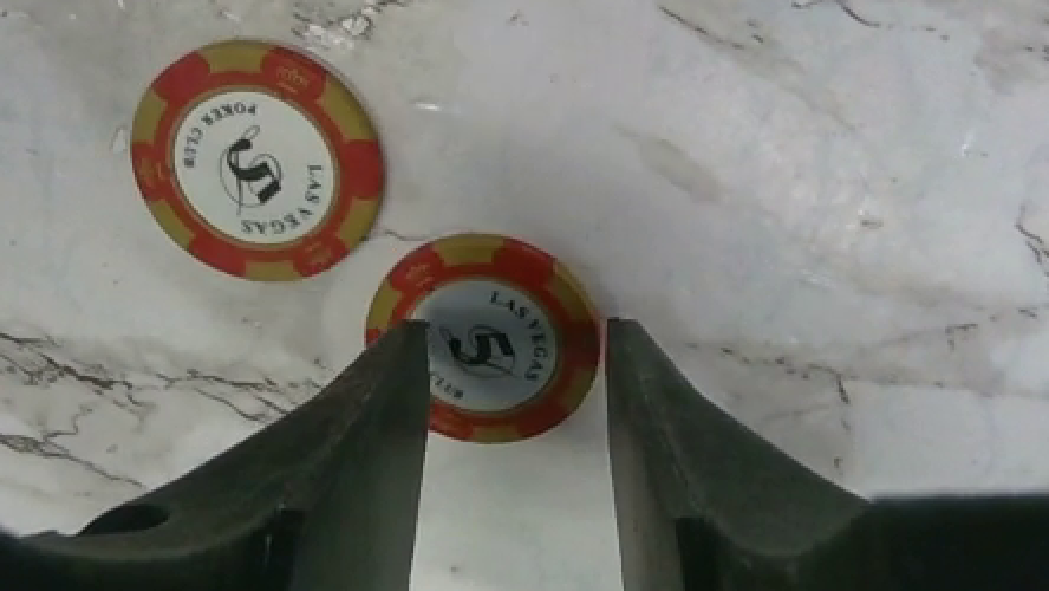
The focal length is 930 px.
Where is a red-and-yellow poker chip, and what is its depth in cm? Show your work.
Location: (256, 150)
Edges: (166, 69), (348, 251)
Span in the image = √((348 - 166)² + (251 - 69)²) = 257 px
Physical span ≈ 4.0 cm
Distance = focal length · physical span / span in the image = 930 · 4.0 / 257 = 14.5 cm
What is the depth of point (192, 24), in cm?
14.0
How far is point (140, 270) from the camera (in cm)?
15.9
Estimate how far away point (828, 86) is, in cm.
13.7
